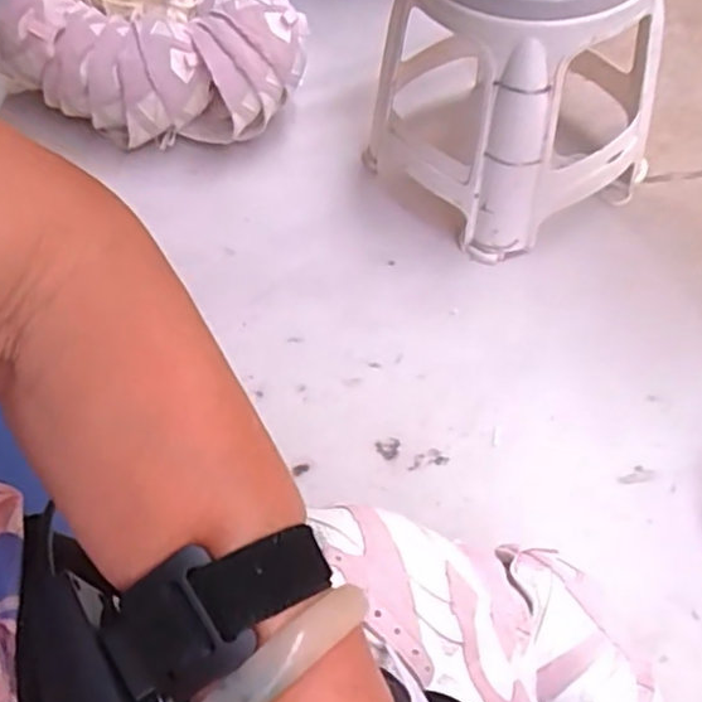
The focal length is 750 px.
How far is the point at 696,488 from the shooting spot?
2.422 ft

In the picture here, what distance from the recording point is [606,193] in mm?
998

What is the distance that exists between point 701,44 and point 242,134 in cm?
73.7

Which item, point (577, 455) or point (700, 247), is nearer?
point (577, 455)

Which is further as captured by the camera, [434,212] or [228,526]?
[434,212]

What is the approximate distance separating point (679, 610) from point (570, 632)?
0.234 metres

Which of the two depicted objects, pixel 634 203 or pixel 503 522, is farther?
pixel 634 203

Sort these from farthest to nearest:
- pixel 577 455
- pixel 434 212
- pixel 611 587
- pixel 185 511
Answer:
1. pixel 434 212
2. pixel 577 455
3. pixel 611 587
4. pixel 185 511

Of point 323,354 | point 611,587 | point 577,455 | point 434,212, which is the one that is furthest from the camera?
point 434,212

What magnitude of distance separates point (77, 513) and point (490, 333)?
0.690 meters

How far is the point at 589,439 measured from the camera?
0.779 meters

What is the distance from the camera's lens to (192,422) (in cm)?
22.1

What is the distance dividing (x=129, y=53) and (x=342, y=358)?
1.636ft

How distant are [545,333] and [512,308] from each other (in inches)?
1.99

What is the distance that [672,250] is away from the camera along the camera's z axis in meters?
0.938

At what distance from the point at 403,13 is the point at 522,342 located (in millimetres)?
396

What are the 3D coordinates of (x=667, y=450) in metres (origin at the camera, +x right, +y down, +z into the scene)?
(0.324, 0.103, 0.764)

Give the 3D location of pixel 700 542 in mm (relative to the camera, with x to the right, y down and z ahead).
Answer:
(334, 184, 711)

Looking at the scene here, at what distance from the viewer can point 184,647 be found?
0.205m

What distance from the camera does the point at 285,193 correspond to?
1039 mm

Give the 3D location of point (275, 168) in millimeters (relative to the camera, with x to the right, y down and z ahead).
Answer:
(-108, -259, 1072)

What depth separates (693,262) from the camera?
0.920m

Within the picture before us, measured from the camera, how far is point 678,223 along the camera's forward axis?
97.5cm
